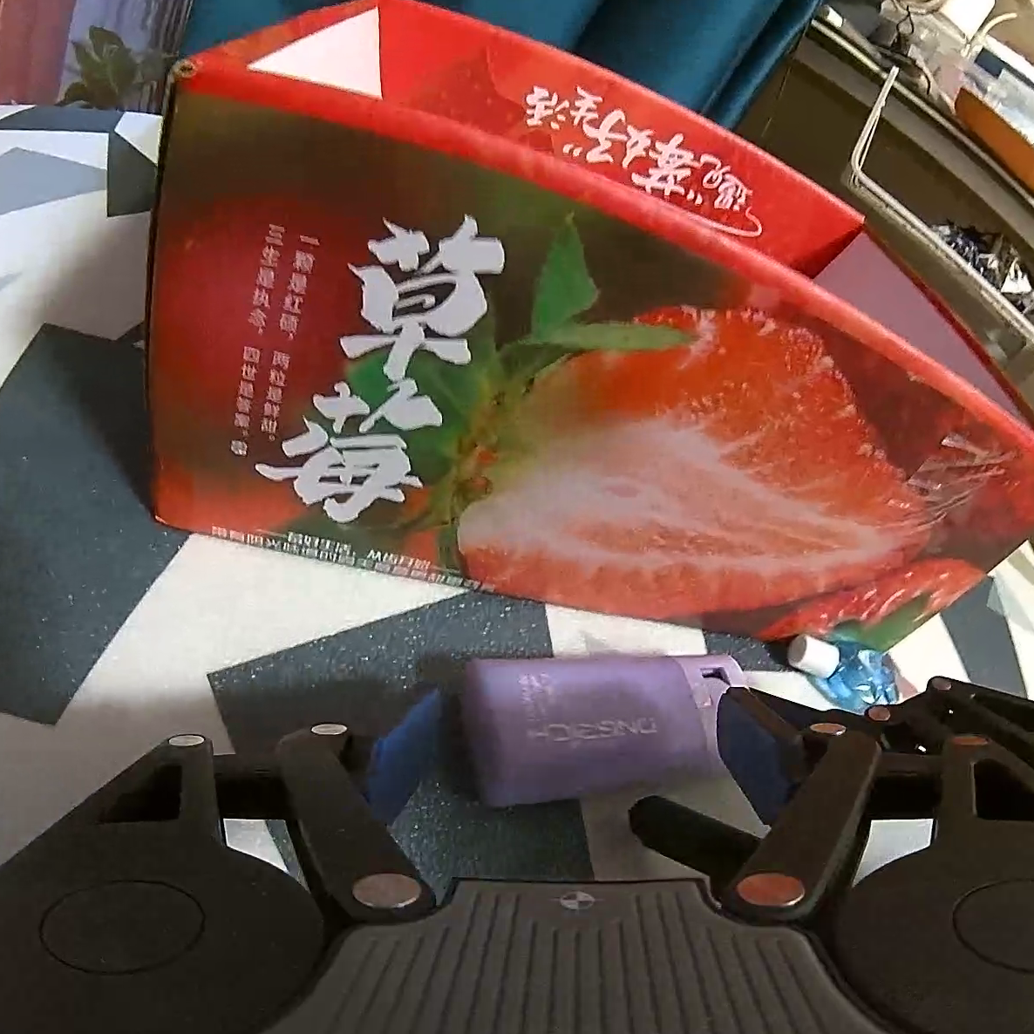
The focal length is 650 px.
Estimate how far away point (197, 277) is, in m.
0.108
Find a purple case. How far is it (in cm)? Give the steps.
Location: (590, 728)
Edge pixels: (604, 653), (609, 793)
Size in pixels = √((609 - 604)² + (793 - 653)²) = 140 px
Physical size ≈ 3.8 cm
Depth = focal length · physical size / size in pixels = 650 · 3.8 / 140 = 17.6 cm
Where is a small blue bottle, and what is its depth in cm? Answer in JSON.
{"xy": [848, 667], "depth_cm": 24.7}
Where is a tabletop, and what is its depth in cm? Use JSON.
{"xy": [23, 513], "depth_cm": 14.0}
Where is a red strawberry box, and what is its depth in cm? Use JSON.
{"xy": [590, 374], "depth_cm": 14.1}
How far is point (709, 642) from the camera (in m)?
0.237
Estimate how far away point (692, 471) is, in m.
0.169
